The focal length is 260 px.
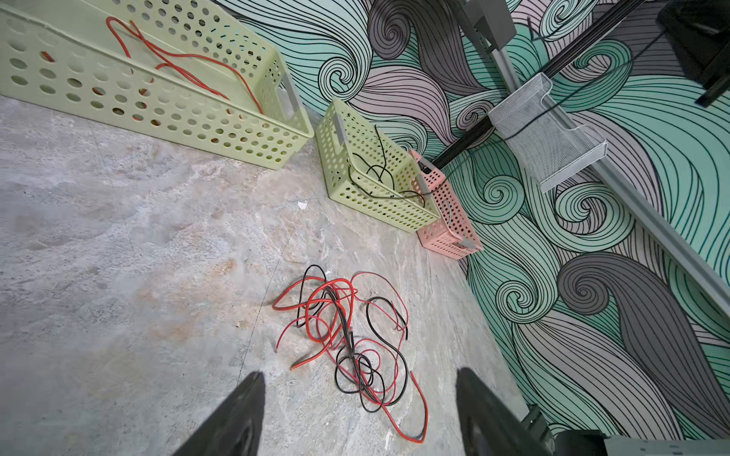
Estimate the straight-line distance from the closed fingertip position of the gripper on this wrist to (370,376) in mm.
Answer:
254

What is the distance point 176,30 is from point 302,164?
0.247m

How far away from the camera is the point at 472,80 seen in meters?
0.740

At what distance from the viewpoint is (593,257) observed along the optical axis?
0.629m

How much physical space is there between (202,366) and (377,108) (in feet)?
2.305

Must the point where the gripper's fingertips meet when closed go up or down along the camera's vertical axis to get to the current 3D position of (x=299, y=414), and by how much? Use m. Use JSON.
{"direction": "down", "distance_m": 0.113}

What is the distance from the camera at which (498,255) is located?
77.7 cm

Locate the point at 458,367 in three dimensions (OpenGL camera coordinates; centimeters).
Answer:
(19.0, -23.8, -49.0)

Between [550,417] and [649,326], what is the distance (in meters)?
0.294

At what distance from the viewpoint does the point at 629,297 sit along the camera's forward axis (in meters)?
0.576

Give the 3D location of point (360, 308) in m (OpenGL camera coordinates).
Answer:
(0.002, -0.104, -0.386)

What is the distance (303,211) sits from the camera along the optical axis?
1.338 feet

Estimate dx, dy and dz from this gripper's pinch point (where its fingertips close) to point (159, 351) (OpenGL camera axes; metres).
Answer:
(-0.158, -0.035, -0.109)

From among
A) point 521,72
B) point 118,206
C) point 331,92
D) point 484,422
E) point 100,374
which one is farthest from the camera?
point 521,72

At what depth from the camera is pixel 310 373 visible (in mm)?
279

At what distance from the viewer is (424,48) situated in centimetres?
63.4

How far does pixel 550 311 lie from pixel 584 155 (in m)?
0.369

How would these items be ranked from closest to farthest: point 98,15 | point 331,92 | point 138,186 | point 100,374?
point 100,374 → point 138,186 → point 98,15 → point 331,92

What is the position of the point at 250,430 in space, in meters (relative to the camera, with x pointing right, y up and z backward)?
(-0.034, -0.058, -0.081)

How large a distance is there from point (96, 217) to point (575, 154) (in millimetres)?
857

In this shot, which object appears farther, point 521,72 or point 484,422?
point 521,72

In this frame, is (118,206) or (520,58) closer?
(118,206)

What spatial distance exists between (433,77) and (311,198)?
1.704 feet

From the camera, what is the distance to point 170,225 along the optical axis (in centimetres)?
25.7

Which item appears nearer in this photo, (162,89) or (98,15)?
(162,89)

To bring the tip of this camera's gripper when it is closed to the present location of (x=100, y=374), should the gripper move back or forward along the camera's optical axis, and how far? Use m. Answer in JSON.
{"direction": "forward", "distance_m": 0.081}

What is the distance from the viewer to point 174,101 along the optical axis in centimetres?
26.5
